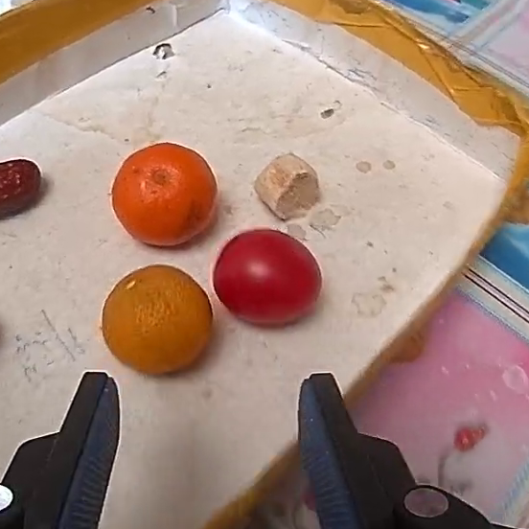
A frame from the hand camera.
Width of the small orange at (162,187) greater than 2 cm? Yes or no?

yes

